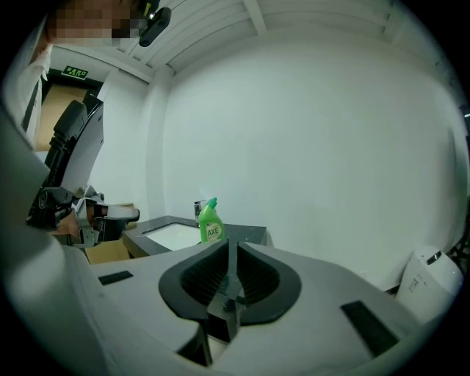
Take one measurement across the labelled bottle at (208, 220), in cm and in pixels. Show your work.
Real size ≈ 7.0 cm
Endpoints: (199, 222), (220, 218)
Apparent size = √((220 − 199)² + (222 − 218)²) = 21 px
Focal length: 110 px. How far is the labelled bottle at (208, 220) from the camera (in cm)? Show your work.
Depth = focal length × real size / apparent size = 110 × 7.0 / 21 = 36.7 cm
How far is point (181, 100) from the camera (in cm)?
93.0
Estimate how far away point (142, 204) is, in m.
0.914
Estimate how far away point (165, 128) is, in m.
1.023
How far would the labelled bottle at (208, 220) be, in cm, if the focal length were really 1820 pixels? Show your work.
Depth = focal length × real size / apparent size = 1820 × 7.0 / 21 = 606.7 cm
